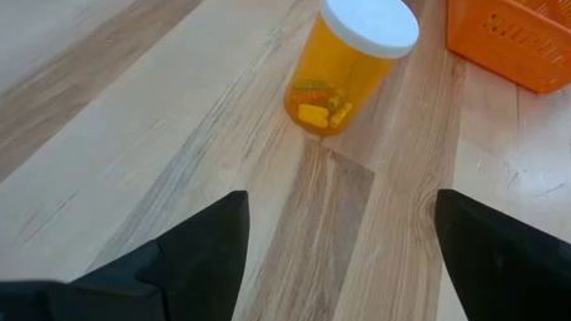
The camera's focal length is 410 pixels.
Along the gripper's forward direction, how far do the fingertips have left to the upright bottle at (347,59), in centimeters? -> 7.6 cm or so.
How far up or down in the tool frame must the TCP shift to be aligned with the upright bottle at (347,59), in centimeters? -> Go 2.8 cm up.
